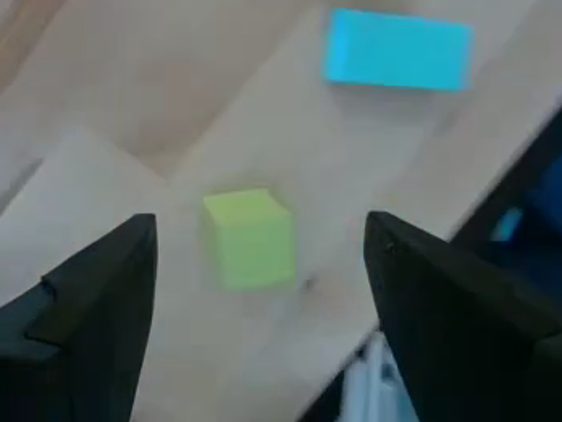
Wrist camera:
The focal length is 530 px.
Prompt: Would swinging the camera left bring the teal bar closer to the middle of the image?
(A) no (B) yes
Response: A

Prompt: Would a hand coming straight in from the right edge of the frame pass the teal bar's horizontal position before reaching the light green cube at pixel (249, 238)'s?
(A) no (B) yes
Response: B

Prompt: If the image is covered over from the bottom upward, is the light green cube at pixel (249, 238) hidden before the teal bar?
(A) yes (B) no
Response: A

